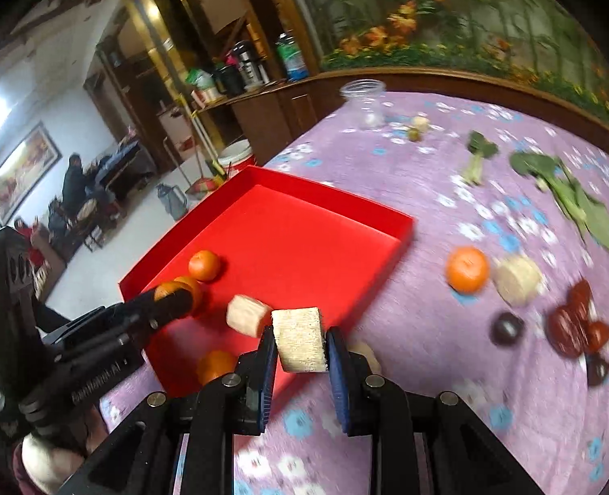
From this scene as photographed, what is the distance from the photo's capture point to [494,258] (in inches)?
6.92

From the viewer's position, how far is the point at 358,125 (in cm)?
42.4

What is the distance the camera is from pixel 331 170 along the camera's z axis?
1.115 ft

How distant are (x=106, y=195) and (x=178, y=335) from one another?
11.095ft

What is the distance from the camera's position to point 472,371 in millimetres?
126

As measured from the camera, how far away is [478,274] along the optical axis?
14.8 cm

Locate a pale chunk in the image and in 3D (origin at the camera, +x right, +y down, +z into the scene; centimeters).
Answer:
(300,339), at (-0.2, 4.1, 10.5)

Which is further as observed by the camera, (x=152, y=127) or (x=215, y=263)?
(x=152, y=127)

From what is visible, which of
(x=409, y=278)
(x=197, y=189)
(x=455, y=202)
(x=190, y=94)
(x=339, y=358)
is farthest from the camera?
(x=197, y=189)

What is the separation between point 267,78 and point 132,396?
178.6 cm

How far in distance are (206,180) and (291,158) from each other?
2002 millimetres

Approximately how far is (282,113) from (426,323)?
1452mm

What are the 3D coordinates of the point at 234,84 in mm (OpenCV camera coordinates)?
(-441, -1072, 1316)

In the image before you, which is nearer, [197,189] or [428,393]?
[428,393]

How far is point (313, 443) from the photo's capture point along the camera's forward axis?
126 millimetres

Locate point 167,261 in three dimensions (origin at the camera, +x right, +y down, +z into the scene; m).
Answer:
(-0.173, 0.014, 0.280)

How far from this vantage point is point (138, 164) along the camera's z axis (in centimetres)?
309.0

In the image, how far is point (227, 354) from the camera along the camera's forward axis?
0.167 m
